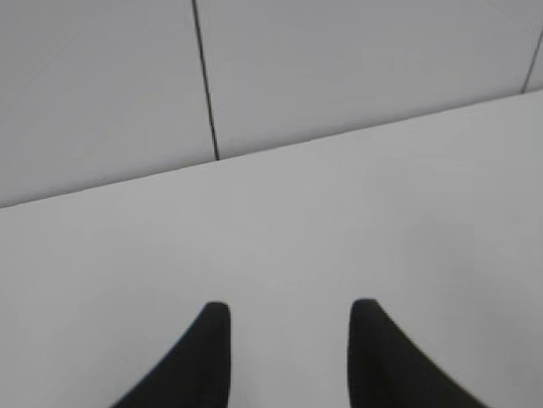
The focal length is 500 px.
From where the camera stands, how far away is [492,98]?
63.7 cm

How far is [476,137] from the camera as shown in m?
0.563

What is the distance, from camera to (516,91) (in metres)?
0.638

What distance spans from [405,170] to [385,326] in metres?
0.451

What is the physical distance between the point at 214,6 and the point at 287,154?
0.179 meters

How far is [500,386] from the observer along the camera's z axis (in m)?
0.355

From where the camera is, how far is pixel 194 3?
1.577 ft

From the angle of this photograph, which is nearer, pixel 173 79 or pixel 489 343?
pixel 489 343

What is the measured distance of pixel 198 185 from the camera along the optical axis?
55.2 centimetres

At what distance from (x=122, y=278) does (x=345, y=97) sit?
0.323 m

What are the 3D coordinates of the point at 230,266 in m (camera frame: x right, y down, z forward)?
(-0.037, 0.057, 0.459)

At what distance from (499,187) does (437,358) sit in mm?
209

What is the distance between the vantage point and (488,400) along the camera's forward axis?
0.349m

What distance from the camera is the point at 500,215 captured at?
0.472m

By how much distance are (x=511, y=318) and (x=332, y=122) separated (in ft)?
1.006

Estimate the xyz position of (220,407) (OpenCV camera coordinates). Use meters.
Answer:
(-0.010, 0.042, 0.105)

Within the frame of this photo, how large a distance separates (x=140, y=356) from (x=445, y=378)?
0.353m

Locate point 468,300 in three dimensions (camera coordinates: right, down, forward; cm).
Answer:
(15.9, 7.8, 40.9)

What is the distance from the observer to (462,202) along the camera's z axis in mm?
490
